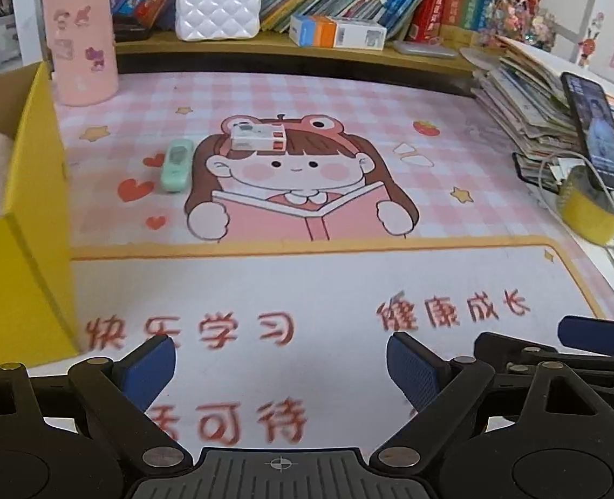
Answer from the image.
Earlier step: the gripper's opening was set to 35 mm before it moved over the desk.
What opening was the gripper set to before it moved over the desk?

It was set to 35 mm.

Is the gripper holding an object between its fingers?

No, the space between the fingers is empty.

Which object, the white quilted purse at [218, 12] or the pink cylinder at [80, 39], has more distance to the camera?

The white quilted purse is more distant.

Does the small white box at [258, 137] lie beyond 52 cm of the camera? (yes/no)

no

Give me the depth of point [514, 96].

48.3 cm or so.

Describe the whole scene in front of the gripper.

A desk is covered by a mat with a pink checked pattern, a cartoon character and red Chinese writing. A few small items lie on the mat, with a yellow box on the left and a stack of papers and a phone on the right. Books and other items stand on a shelf at the back.

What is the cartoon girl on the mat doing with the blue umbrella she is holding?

She isn't holding an umbrella; she is holding an open pink book.

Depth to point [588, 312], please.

It's roughly 30.5 cm from the lens.

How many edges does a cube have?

A cube has 12 edges.

